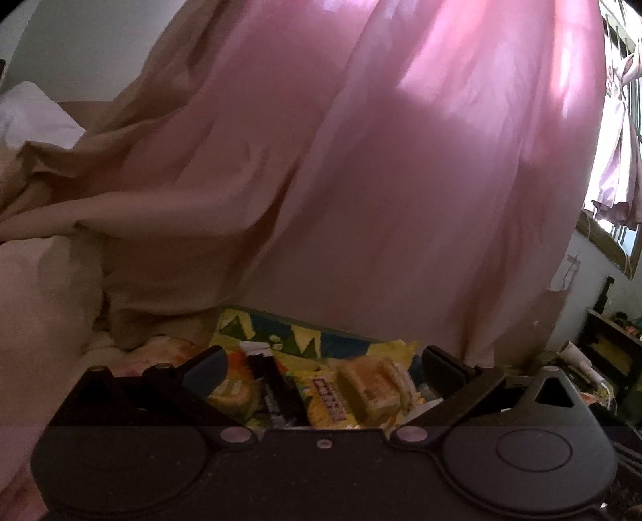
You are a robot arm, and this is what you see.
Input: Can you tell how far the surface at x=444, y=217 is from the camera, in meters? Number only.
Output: 0.554
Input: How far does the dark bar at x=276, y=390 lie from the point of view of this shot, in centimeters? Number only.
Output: 33.4
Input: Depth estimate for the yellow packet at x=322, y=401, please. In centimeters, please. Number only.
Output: 31.3
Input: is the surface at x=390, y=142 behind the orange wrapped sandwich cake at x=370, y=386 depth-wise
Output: Yes
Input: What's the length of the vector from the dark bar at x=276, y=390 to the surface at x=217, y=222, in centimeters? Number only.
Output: 22.2
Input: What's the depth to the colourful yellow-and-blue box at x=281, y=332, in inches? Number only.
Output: 19.5
